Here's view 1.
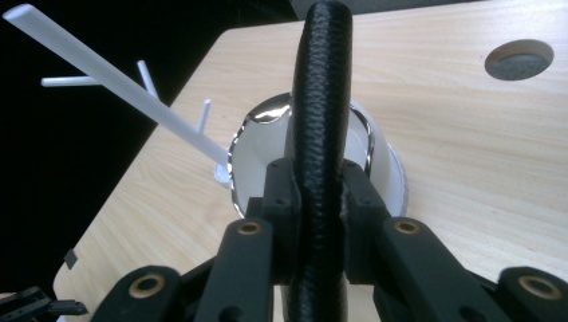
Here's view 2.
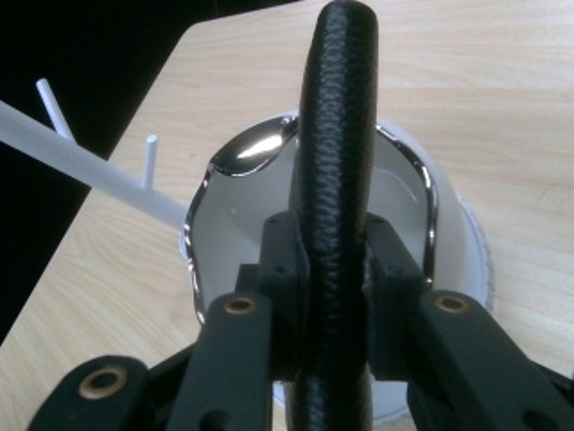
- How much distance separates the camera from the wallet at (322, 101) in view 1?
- around 9.1 cm
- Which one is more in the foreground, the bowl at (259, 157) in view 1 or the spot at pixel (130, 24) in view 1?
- the bowl at (259, 157) in view 1
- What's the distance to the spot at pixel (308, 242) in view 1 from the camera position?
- around 8.6 cm
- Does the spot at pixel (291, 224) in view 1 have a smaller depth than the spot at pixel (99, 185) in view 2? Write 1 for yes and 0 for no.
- 1
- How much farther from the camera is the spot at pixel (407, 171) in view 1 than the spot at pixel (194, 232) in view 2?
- 7.4 cm
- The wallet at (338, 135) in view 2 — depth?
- around 9.1 cm
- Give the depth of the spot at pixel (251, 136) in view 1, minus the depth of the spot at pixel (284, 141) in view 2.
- 9.2 cm
